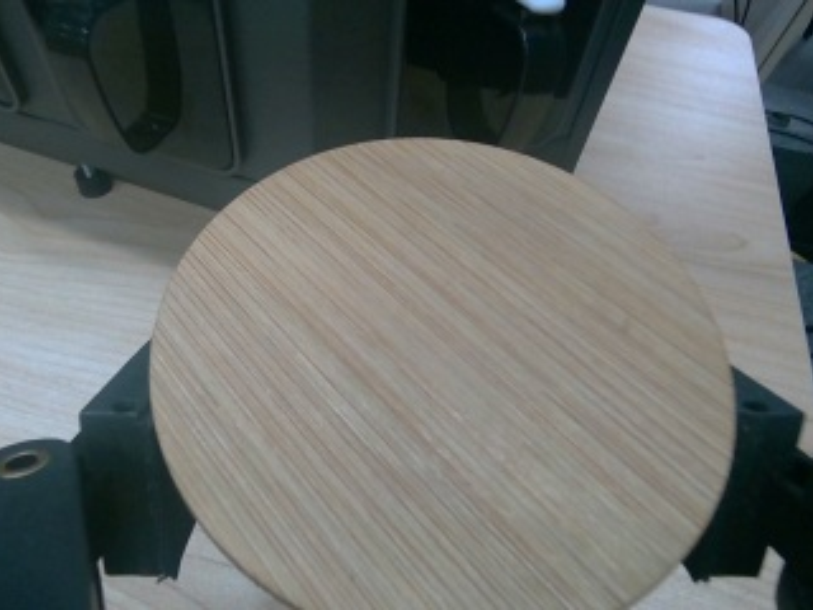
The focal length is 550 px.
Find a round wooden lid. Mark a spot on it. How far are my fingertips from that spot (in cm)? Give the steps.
Where the fingertips would meet: pixel (406, 337), depth ≈ 11.2 cm
Round wooden lid: pixel (443, 390), depth ≈ 6.8 cm
Forward = object depth − fingertip depth = 6.8 − 11.2 = -4.4 cm
Right of the fingertips ≈ 0.1 cm
Down from the fingertips ≈ 0.4 cm
Distance = √(forward² + right² + down²) = √((-4.4)² + 0.1² + 0.4²) = 4.4 cm
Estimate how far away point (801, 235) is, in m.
1.154
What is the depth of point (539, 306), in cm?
7.4
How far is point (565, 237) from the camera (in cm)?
7.9
